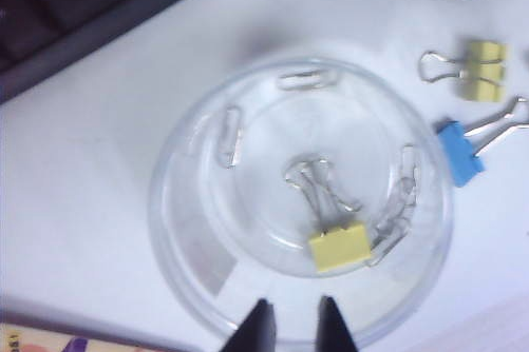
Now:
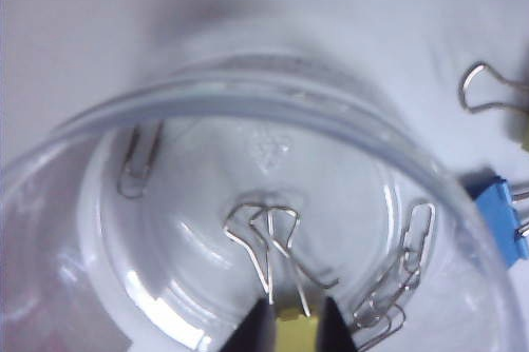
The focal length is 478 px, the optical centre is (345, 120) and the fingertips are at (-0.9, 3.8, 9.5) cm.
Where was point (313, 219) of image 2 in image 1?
[342, 168]
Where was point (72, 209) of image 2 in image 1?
[194, 180]
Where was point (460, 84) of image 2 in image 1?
[418, 66]
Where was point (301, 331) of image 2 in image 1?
[343, 237]
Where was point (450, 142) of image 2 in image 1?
[419, 104]
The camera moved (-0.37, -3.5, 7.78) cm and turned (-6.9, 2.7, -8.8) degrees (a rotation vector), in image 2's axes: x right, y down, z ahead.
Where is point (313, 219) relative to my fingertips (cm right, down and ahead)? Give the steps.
Match in image 1: (342, 168)
Lens distortion: small
With the camera's turn undone = (342, 168) rotated by (6.9, -2.7, 8.8) degrees = (317, 108)
Parallax in y = 108 - 219 = -111 px
Pixels from centre = 108 - 120 = -12 px
Depth = (focal length × move down - pixels from centre × move ahead) / parallax = (478 × (-3.5) - (-12) × 7.78) / (-111) = (-1673 - (-93.36)) / (-111) = -1579.64 / (-111) = 14.2 cm
Right of the camera = (x - centre x) × depth / focal length = (313 - 345) × 14.2 / 478 = -1.0 cm
Down from the camera = (y - centre y) × depth / focal length = (219 - 120) × 14.2 / 478 = 2.9 cm
From the fingertips = (right, down, depth) - fingertips = (-1.0, 2.9, 14.2) - (-0.9, 3.8, 9.5) = (-0.1, -0.9, 4.7) cm
Between the fingers? no
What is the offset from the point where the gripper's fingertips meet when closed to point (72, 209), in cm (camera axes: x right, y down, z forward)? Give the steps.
Match in image 1: (194, 180)
Lens distortion: small
With the camera's turn undone = (194, 180) rotated by (6.9, -2.7, 8.8) degrees = (167, 97)
Parallax in y = 97 - 209 = -112 px
Pixels from centre = 97 - 120 = -23 px
Depth = (focal length × move down - pixels from centre × move ahead) / parallax = (478 × (-3.5) - (-23) × 7.78) / (-112) = (-1673 - (-178.94)) / (-112) = -1494.06 / (-112) = 13.3 cm
Right of the camera = (x - centre x) × depth / focal length = (72 - 345) × 13.3 / 478 = -7.6 cm
Down from the camera = (y - centre y) × depth / focal length = (209 - 120) × 13.3 / 478 = 2.5 cm
From the fingertips = (right, down, depth) - fingertips = (-7.6, 2.5, 13.3) - (-0.9, 3.8, 9.5) = (-6.7, -1.3, 3.8) cm
Between the fingers? no
